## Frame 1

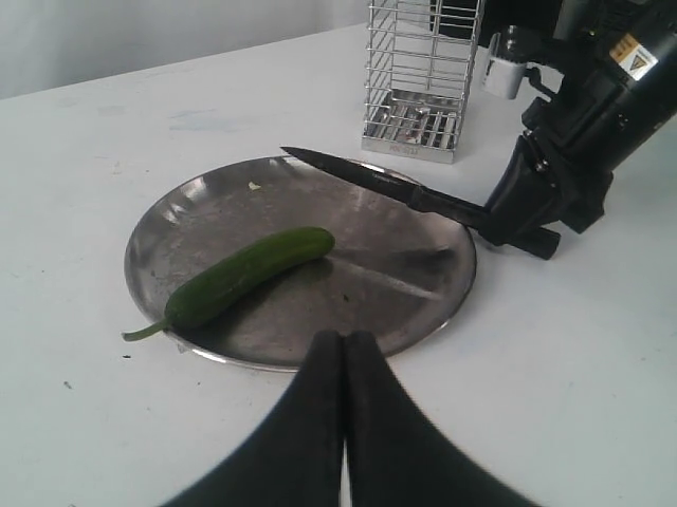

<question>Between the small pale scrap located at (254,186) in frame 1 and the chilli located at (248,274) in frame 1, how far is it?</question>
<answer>I'd say 124 millimeters.</answer>
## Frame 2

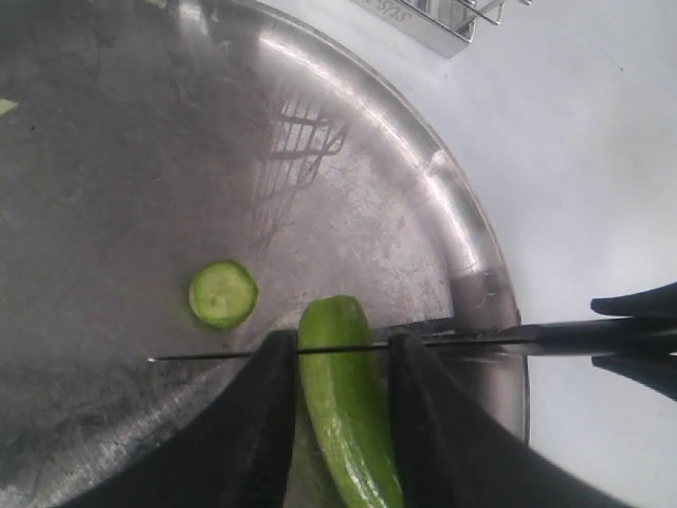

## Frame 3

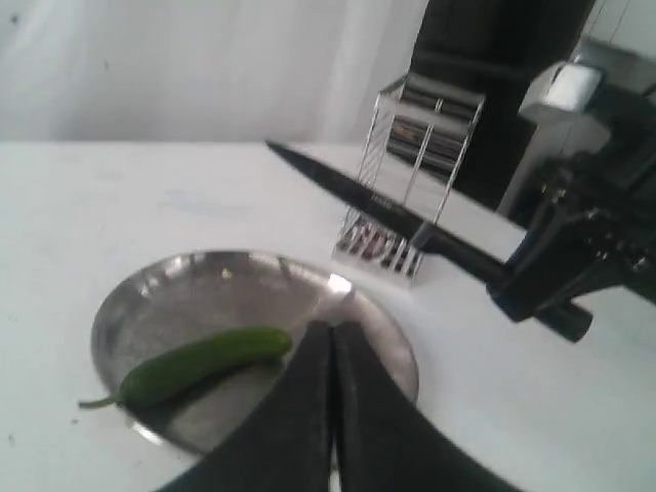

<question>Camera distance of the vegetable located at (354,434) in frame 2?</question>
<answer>The camera is 138 millimeters from the vegetable located at (354,434) in frame 2.</answer>
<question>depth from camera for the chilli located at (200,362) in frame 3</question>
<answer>Around 361 millimeters.</answer>
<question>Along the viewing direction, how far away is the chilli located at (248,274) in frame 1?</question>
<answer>About 355 millimeters.</answer>
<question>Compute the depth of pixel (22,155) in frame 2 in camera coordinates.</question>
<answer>Estimated at 157 millimeters.</answer>
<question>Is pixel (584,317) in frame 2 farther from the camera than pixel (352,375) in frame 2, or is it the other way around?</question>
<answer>It's pixel (584,317) in frame 2.</answer>
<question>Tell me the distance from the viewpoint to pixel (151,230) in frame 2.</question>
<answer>170 millimeters from the camera.</answer>
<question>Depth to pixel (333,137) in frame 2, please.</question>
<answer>Around 217 millimeters.</answer>
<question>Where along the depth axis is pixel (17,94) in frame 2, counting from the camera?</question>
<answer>That's 156 millimeters.</answer>
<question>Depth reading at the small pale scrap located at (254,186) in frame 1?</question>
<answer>The camera is 458 millimeters from the small pale scrap located at (254,186) in frame 1.</answer>
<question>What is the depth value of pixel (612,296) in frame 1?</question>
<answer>It's 375 millimeters away.</answer>
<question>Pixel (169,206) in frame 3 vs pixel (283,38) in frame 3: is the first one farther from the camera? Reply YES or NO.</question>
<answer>NO</answer>
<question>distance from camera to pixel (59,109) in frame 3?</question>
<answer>Pixel (59,109) in frame 3 sits about 766 millimeters away.</answer>
